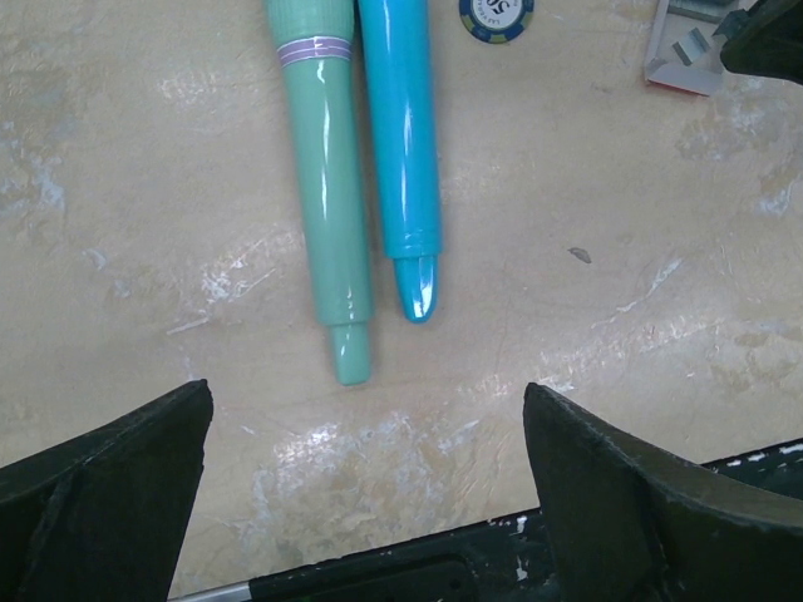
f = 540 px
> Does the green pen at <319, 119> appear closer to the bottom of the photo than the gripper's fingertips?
No.
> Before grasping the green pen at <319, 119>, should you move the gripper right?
No.
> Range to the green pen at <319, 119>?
263 millimeters.
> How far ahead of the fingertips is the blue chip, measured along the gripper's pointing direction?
221 millimeters.
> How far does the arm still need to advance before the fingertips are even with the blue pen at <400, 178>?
147 millimeters.
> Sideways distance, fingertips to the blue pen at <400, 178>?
Right 11 millimeters.
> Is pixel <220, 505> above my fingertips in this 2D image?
No.
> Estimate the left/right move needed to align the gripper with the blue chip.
Right 58 millimeters.
